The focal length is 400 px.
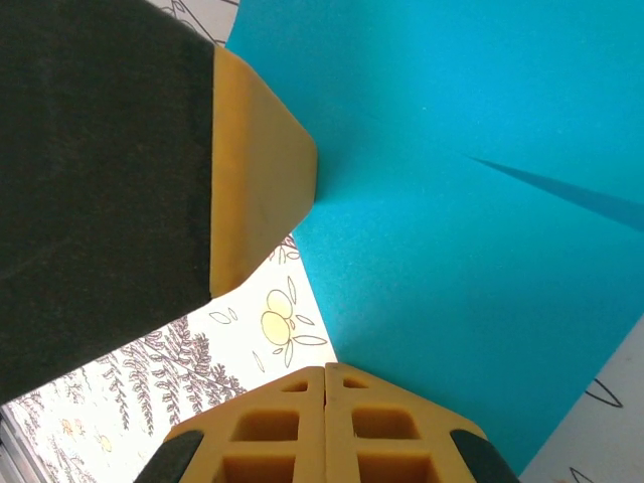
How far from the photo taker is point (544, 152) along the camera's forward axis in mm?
64

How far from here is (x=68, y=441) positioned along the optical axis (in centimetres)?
21.6

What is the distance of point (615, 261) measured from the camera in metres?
0.061

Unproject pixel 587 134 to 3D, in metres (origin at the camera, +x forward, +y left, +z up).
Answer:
(0.061, -0.041, 0.016)

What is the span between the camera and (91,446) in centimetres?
20.0

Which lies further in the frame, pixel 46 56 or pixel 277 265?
pixel 277 265

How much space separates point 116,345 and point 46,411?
0.770 ft

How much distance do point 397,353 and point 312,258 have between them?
29 millimetres

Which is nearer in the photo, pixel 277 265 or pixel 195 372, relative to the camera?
pixel 277 265

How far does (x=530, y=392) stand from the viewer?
0.072 metres

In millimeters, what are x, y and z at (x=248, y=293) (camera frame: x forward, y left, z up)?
(112, 21, -15)

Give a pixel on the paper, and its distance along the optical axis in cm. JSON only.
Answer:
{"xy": [473, 252], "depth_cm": 7.2}

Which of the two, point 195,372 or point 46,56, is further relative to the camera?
point 195,372

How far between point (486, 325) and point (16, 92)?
0.253 feet

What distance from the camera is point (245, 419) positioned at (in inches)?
2.76

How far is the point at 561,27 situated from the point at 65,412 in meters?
0.261

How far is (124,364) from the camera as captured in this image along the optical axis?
0.532 ft

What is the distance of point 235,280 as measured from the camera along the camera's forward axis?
6.2cm
